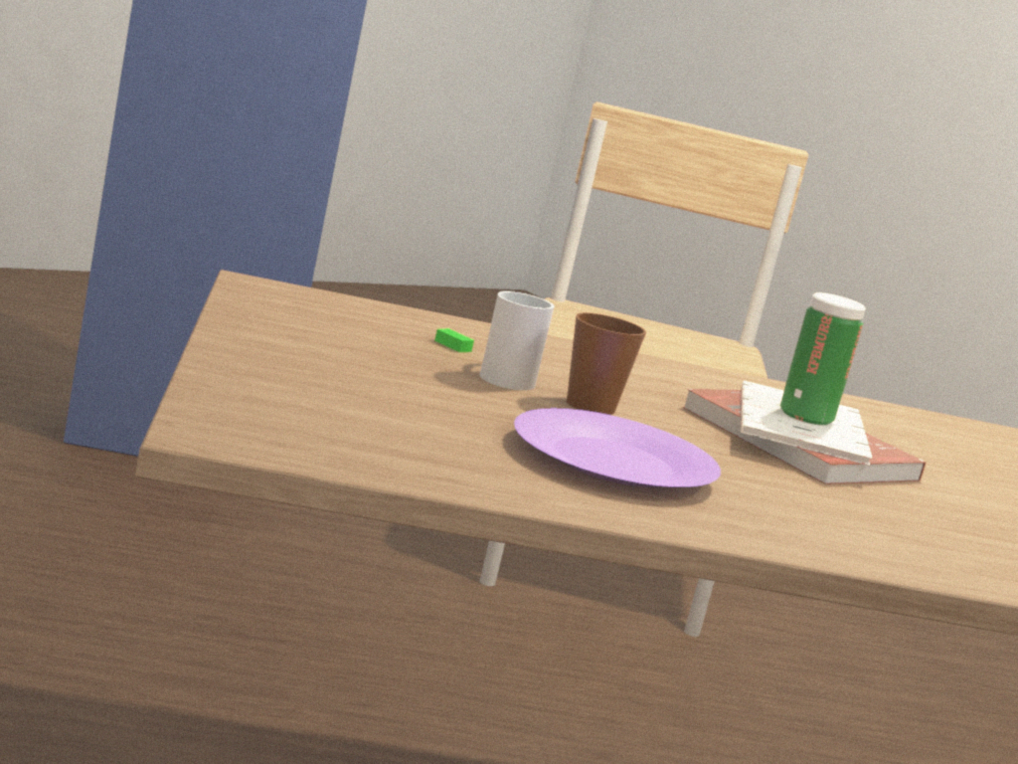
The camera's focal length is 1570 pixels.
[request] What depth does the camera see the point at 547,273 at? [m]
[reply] 5.32 meters
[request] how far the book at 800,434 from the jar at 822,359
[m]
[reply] 0.10 meters
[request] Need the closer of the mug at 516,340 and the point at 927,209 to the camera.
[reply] The mug at 516,340
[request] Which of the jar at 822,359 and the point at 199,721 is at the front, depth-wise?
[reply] The jar at 822,359
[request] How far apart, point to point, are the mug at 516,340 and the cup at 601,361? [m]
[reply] 0.11 meters
